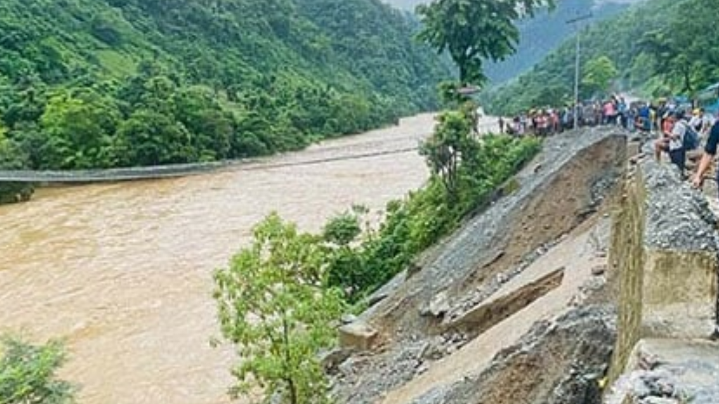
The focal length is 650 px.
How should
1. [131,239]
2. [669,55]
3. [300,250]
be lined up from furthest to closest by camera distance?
[669,55] → [131,239] → [300,250]

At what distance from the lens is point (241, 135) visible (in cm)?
5883

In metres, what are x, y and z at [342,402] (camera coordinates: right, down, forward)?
(-0.34, 4.13, 13.30)

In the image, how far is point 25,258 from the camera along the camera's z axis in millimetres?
29646

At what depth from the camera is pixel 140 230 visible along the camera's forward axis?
110ft

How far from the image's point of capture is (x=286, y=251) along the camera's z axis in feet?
36.9

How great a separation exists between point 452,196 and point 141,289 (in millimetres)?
12187

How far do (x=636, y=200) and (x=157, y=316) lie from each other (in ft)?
58.7

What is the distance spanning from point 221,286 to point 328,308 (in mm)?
1836

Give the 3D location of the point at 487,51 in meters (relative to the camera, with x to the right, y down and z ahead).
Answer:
(5.43, -6.32, 27.36)

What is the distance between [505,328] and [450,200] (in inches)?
555

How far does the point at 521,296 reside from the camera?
12.0 meters

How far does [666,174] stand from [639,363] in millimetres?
4420

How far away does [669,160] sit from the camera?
11.0m

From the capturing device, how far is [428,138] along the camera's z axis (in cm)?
2490

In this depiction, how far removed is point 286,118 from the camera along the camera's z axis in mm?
68582

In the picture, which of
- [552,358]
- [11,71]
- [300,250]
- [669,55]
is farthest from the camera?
[11,71]

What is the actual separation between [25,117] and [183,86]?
18902mm

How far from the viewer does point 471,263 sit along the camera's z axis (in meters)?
16.9

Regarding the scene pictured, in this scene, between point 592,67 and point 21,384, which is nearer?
point 21,384

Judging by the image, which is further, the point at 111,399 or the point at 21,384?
the point at 111,399

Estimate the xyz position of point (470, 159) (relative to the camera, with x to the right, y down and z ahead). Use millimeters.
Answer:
(4302, -1646, 24894)
